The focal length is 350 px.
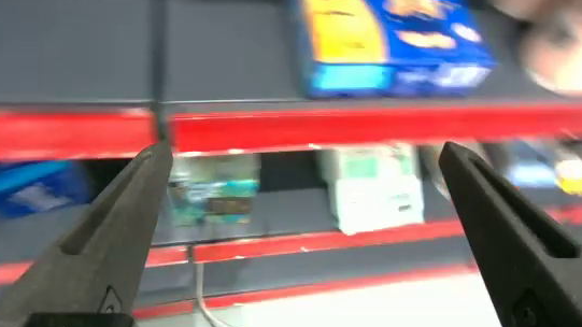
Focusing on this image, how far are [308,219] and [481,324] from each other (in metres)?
0.711

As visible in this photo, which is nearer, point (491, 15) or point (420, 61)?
point (420, 61)

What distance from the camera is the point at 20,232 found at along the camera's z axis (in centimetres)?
58.7

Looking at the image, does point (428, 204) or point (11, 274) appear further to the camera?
point (428, 204)

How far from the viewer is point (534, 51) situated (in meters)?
0.371

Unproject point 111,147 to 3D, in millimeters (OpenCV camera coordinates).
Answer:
(-147, -13, 286)

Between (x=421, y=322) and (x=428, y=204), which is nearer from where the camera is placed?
(x=428, y=204)

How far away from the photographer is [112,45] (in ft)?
0.994

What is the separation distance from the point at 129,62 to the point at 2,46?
0.323 feet

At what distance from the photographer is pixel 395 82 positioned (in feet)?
1.041

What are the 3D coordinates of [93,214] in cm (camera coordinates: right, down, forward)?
(-4.9, 1.3, 8.6)

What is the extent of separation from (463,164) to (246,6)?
310 mm

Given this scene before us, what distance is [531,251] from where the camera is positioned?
82 millimetres

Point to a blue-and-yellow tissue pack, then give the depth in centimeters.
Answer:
(391, 26), 31.5 centimeters

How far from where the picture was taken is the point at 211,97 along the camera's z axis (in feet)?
0.983

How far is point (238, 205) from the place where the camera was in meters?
0.600

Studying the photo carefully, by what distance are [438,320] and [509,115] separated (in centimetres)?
85.6

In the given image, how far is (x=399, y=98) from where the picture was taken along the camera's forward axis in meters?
0.339
